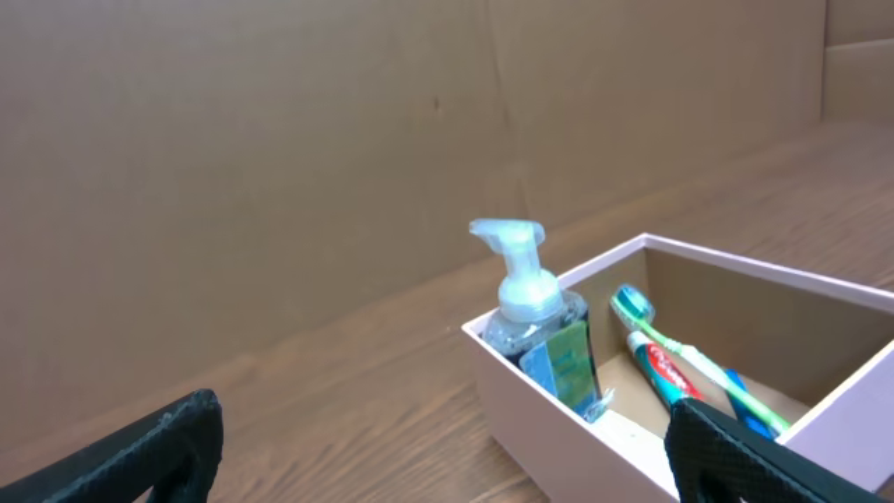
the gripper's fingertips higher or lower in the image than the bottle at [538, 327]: lower
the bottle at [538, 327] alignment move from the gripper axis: right by 6 centimeters, then down by 10 centimeters
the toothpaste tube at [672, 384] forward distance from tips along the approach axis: 19 centimeters
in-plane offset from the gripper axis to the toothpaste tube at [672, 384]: right by 17 centimeters, then down by 16 centimeters
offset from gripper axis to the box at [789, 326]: right by 23 centimeters, then down by 10 centimeters
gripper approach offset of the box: 18 centimeters
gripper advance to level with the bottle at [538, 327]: 17 centimeters
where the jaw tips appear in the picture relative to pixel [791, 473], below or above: above
